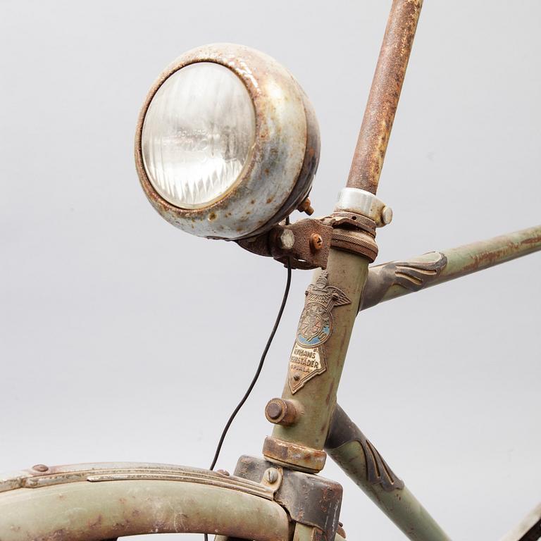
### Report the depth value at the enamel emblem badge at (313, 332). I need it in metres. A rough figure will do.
0.84 metres.

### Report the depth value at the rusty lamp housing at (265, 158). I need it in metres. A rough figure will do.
0.69 metres.

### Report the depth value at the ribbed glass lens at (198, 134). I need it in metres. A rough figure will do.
0.70 metres.

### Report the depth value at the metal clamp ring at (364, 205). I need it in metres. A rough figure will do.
0.87 metres.

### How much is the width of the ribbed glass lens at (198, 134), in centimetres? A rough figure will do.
8 centimetres.

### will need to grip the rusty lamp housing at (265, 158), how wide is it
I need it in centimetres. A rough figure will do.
10 centimetres.

